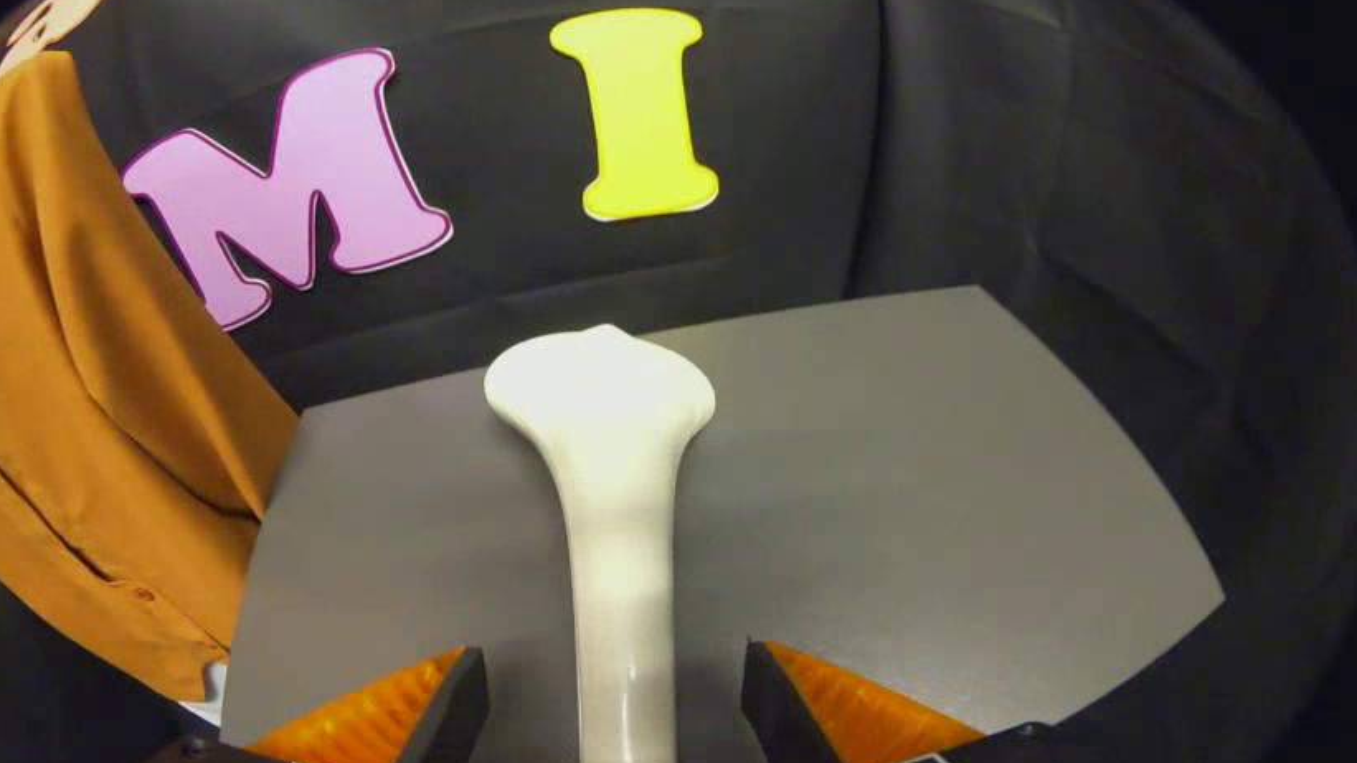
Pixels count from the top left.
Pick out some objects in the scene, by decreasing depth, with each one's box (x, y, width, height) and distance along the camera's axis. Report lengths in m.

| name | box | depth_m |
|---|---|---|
| pink letter M | [124, 50, 328, 279] | 0.442 |
| yellow letter I | [550, 8, 168, 213] | 0.434 |

